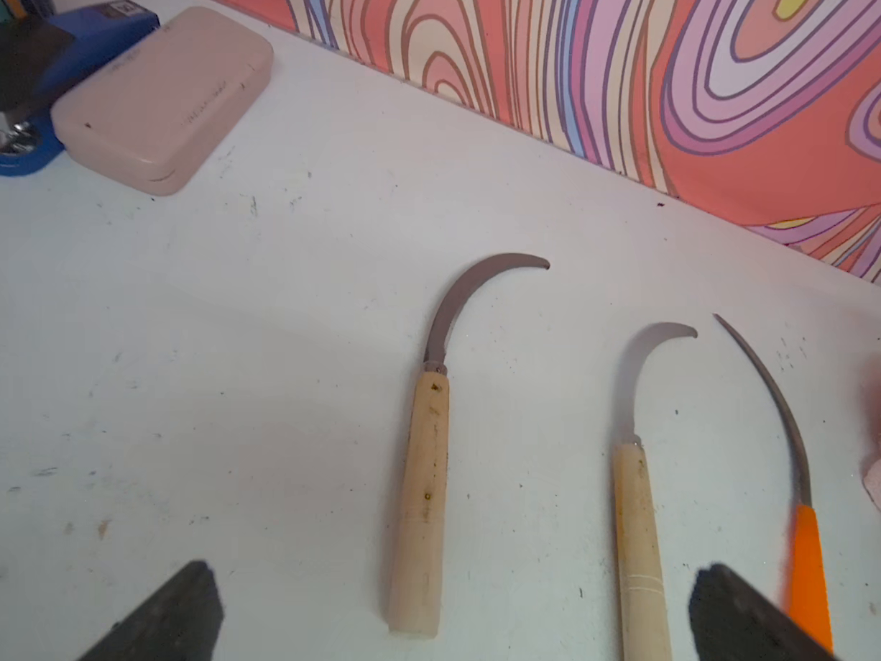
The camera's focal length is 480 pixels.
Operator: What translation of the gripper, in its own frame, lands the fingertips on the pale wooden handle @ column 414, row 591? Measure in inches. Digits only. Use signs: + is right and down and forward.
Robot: (-1, 5, 3)
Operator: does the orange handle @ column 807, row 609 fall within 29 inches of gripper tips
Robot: Yes.
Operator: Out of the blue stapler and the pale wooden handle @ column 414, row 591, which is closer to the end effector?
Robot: pale wooden handle
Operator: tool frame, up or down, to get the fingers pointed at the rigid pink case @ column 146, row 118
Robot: up
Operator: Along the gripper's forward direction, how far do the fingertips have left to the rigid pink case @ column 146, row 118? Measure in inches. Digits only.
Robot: 10
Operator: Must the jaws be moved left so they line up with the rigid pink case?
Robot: Yes.
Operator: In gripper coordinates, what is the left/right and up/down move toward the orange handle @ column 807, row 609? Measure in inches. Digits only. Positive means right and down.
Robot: (9, 8)
